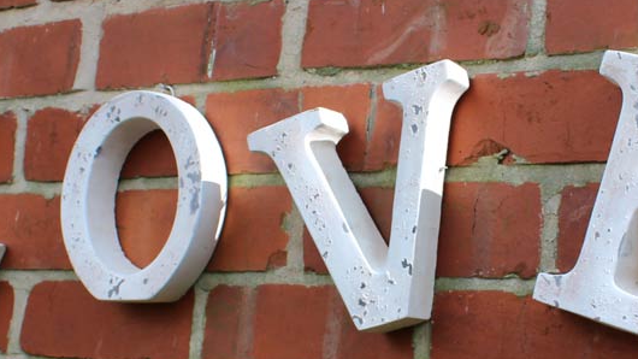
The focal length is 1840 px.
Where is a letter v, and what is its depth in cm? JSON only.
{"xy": [347, 217], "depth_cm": 138.5}
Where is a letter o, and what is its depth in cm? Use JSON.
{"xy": [105, 182], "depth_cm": 153.1}
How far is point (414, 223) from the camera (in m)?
1.346
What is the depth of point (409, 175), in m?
1.362
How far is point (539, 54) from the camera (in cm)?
136.1
